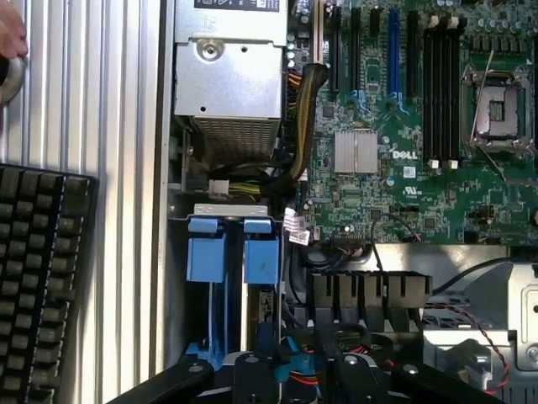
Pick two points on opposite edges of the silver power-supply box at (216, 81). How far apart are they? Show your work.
Physical size ≈ 6.1 cm
Endpoints: (176, 81), (282, 81)
Size in pixels = 282 − 176 = 106 px
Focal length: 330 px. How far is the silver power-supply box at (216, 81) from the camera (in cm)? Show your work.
Depth = focal length × physical size ÷ size in pixels = 330 × 6.1 ÷ 106 = 19.0 cm
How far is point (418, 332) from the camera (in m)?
0.259
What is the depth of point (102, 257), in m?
0.350
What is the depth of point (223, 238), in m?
0.201
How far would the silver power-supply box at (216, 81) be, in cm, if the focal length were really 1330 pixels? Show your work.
Depth = focal length × physical size ÷ size in pixels = 1330 × 6.1 ÷ 106 = 76.5 cm
